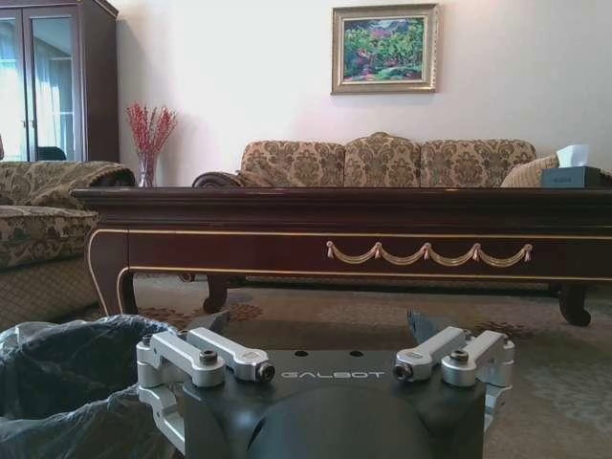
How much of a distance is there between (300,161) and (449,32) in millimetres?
1484

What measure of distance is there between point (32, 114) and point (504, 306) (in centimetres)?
337.0

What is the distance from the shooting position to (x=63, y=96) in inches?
109.29

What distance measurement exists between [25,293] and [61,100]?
7.033 feet

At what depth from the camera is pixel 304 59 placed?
2893 millimetres

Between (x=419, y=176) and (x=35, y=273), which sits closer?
(x=35, y=273)

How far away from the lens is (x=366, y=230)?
0.848 m

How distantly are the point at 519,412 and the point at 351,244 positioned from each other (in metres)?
0.538

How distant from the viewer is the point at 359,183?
2.524 metres

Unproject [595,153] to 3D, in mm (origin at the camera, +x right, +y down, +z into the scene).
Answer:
(2063, -547, 2602)

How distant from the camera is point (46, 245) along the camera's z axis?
1237 mm

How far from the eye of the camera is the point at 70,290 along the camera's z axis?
4.707 feet

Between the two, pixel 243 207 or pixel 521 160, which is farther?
pixel 521 160

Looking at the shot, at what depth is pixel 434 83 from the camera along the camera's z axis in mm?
2783

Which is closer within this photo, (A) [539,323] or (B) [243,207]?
(B) [243,207]

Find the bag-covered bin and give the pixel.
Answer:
(68,382)

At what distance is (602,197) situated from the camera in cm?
76.6

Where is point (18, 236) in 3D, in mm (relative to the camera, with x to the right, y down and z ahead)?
(-861, 16, 1129)
